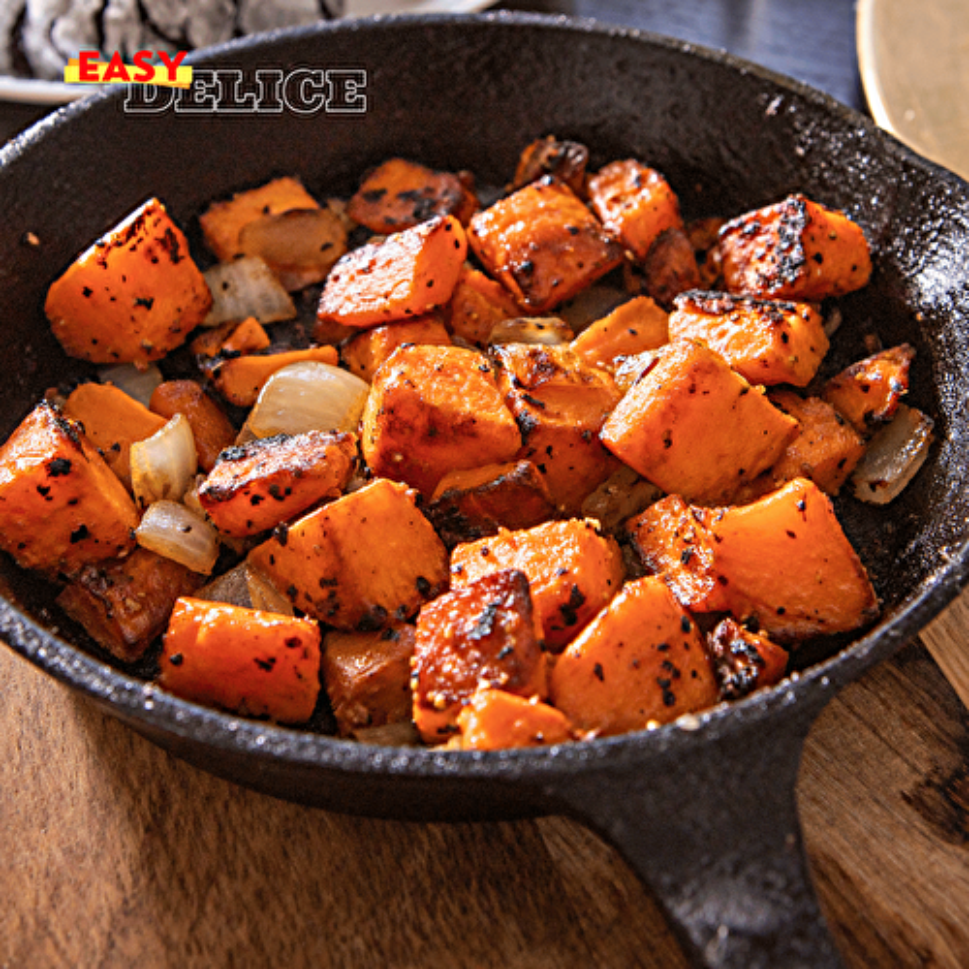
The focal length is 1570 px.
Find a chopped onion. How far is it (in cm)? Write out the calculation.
Location: (307, 400)
Endpoints: (249, 415), (369, 388)
Span in the image = sqrt((369 - 249)**2 + (415 - 388)**2) = 123 px
True span ~ 2.6 cm
Distance = focal length * true span / span in the image = 1570 * 2.6 / 123 = 33.2 cm
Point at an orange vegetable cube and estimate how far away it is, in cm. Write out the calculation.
Location: (243, 659)
Endpoints: (163, 638), (318, 681)
Span in the image = sqrt((318 - 163)**2 + (681 - 638)**2) = 161 px
True span ~ 3.0 cm
Distance = focal length * true span / span in the image = 1570 * 3.0 / 161 = 29.3 cm
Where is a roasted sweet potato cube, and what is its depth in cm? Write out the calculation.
Location: (357, 559)
Endpoints: (252, 566), (446, 551)
Span in the image = sqrt((446 - 252)**2 + (566 - 551)**2) = 195 px
True span ~ 3.8 cm
Distance = focal length * true span / span in the image = 1570 * 3.8 / 195 = 30.6 cm
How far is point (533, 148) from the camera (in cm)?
39.9
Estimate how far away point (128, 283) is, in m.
0.347
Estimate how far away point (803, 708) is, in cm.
26.1
